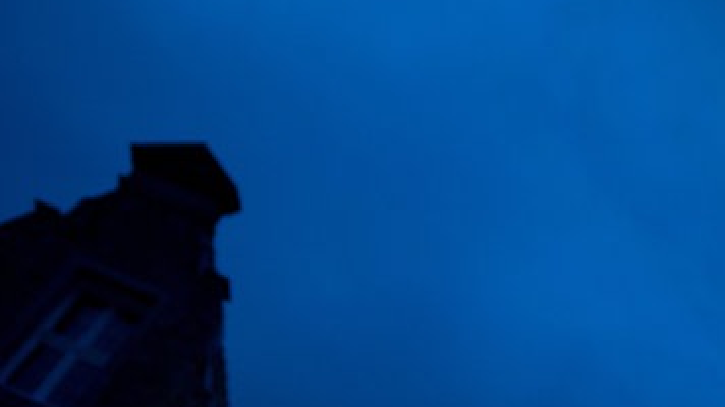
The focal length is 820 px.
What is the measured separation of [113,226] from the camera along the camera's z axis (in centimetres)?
1353

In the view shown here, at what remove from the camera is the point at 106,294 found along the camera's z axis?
12.8 metres

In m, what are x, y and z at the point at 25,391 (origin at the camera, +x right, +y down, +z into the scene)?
(-4.67, 2.61, 11.44)

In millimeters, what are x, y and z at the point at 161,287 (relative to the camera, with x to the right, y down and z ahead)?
(-3153, 1326, 12900)

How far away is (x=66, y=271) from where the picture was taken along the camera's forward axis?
12.9 meters

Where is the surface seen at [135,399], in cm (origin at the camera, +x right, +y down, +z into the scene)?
(-318, 275, 1154)

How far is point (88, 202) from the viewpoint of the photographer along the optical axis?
14016 millimetres

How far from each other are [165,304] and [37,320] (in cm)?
186

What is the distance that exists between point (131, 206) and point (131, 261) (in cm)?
118

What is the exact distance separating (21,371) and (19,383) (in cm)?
24

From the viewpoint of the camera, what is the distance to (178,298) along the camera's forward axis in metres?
12.8

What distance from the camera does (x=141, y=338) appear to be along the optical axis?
40.0 ft

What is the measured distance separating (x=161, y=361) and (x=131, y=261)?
1.90 m

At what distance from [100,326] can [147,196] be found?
8.35ft

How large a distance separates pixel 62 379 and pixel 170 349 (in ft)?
5.03

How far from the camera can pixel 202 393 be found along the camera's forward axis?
11834 mm

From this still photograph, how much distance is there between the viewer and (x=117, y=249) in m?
13.2

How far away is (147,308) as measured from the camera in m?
12.7
